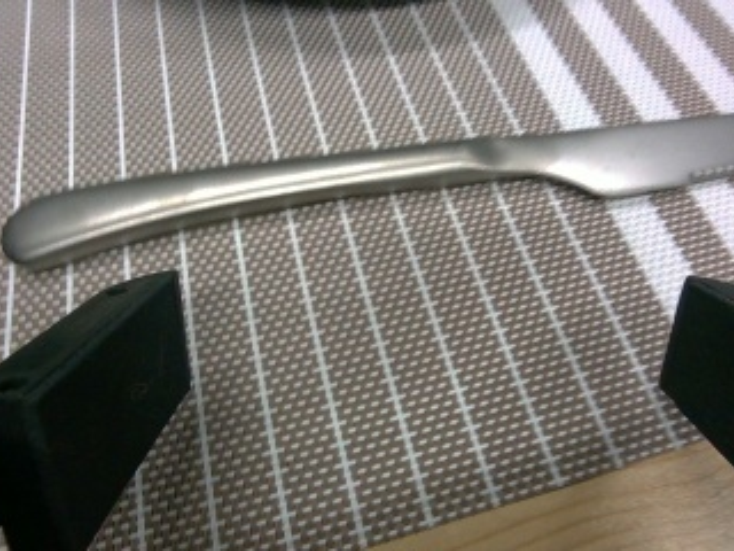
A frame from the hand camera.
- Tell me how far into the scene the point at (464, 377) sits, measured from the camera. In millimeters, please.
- 102 millimeters
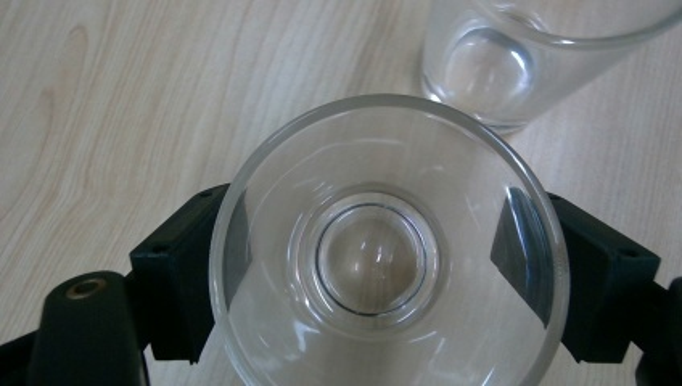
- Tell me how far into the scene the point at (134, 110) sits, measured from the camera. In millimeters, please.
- 193 millimeters
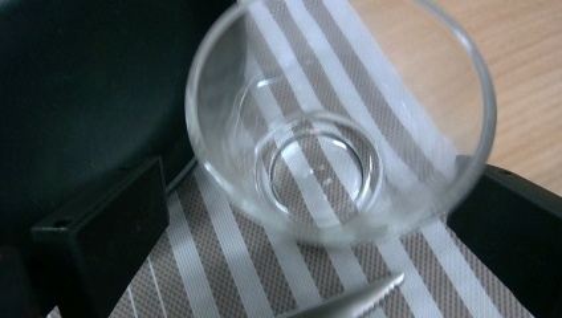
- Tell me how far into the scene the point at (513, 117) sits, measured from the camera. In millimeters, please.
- 155 millimeters
